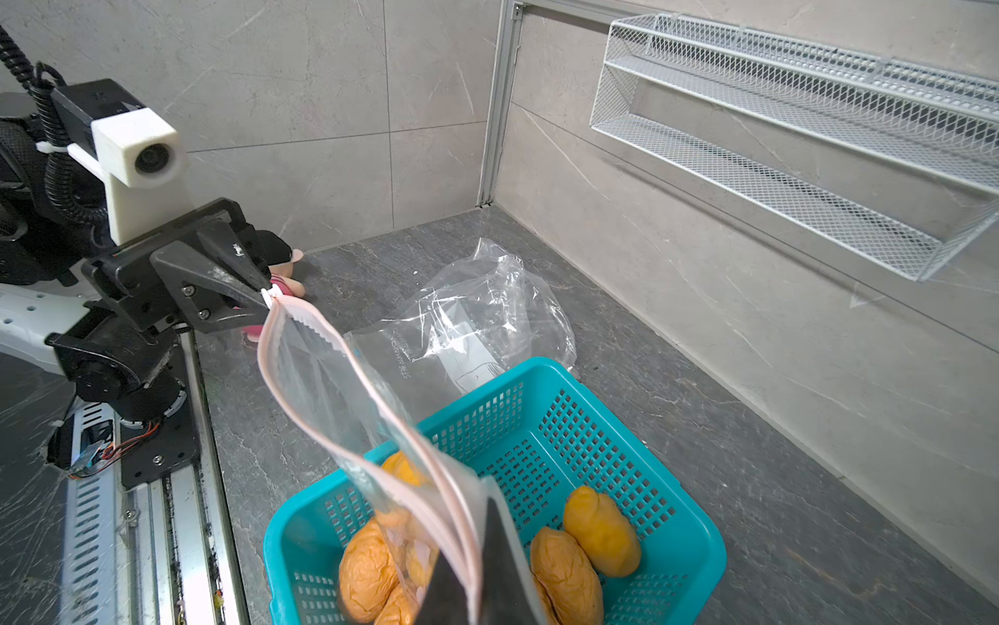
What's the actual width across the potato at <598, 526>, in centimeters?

About 5.4 centimeters.

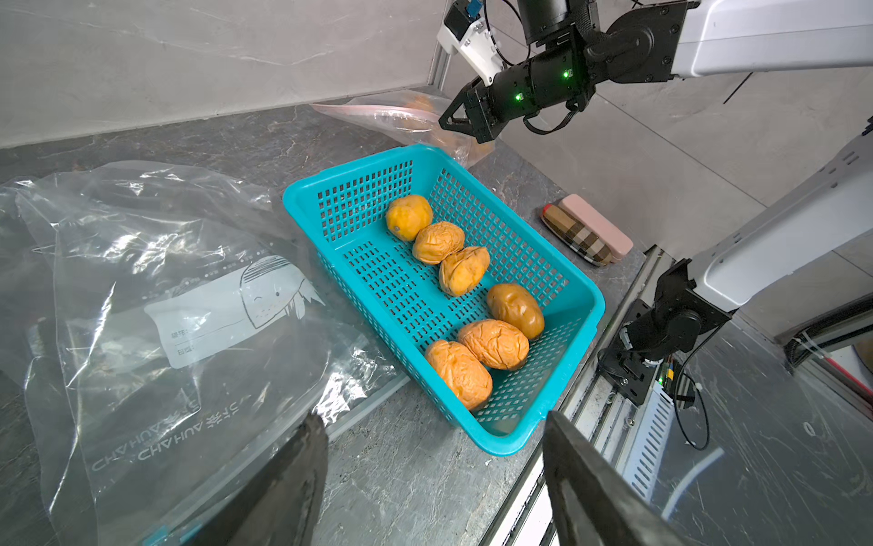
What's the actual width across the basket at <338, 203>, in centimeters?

About 35.7 centimeters.

